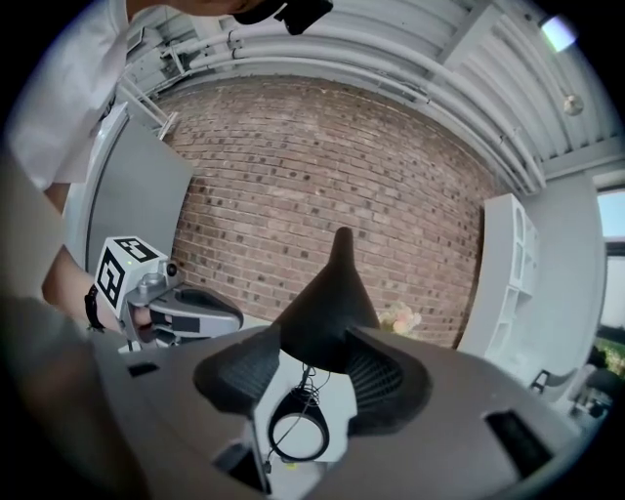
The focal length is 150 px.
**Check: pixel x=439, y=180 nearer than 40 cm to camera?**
no

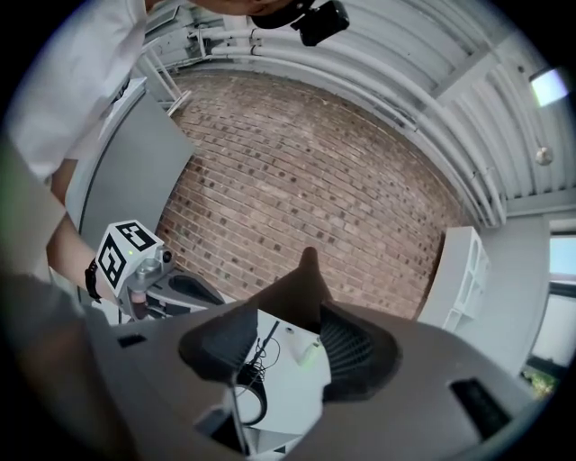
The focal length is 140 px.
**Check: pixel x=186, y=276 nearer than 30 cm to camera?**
yes

